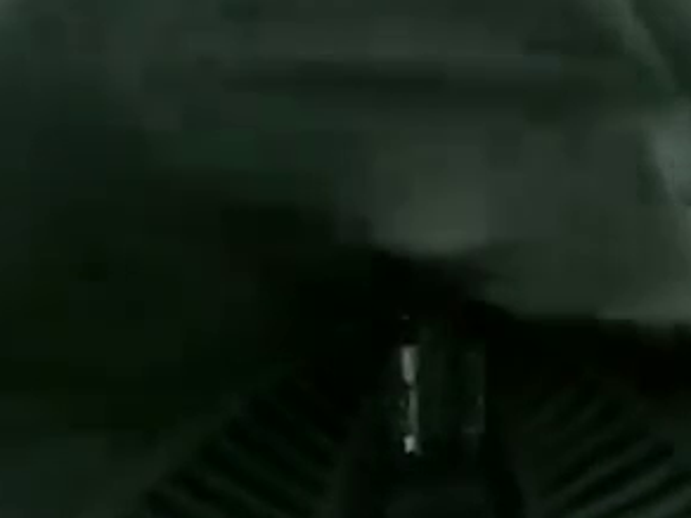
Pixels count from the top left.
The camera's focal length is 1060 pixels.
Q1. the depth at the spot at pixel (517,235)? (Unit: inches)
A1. 5.0 inches, roughly.

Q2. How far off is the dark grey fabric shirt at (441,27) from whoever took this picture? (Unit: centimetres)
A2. It's about 11.9 centimetres away.

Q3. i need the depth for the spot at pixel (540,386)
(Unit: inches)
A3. Estimated at 4.5 inches.

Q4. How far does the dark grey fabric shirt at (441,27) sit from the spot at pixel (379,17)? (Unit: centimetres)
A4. About 0.7 centimetres apart.

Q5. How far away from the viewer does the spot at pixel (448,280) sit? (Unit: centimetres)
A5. Estimated at 13.2 centimetres.

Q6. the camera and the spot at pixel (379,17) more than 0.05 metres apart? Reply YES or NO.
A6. YES

